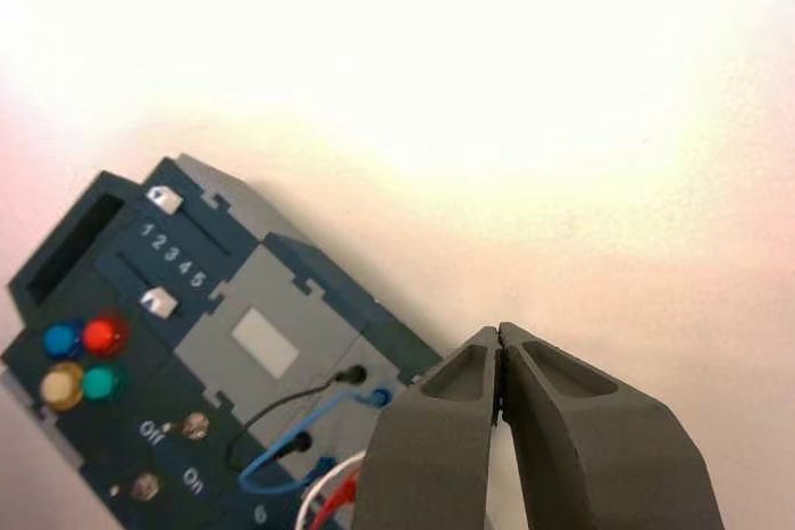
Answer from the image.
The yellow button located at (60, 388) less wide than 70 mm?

Yep

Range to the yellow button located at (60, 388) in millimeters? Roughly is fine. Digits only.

341

